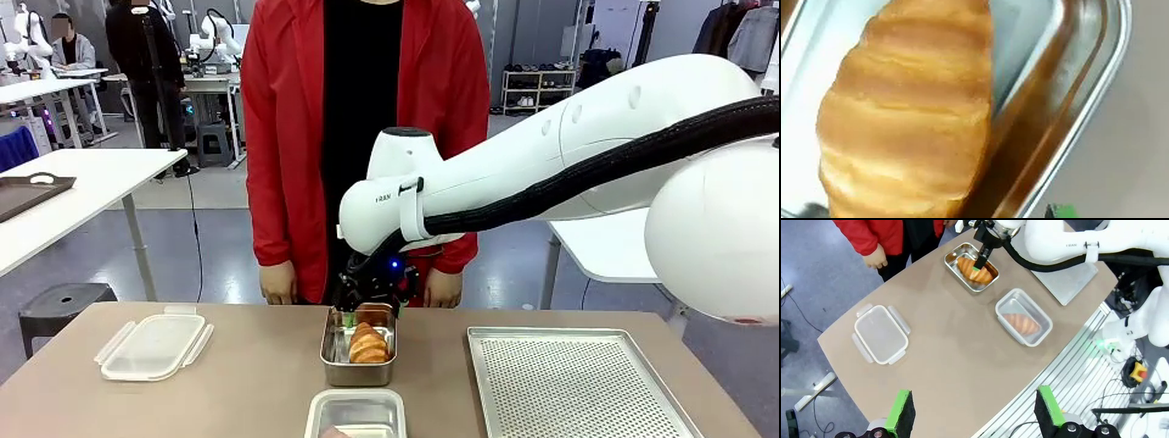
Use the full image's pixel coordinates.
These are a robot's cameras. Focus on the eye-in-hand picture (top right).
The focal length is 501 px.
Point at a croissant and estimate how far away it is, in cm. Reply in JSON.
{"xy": [908, 112], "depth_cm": 17.7}
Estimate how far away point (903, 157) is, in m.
0.176
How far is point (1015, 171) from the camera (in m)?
0.188
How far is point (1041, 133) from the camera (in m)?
0.182
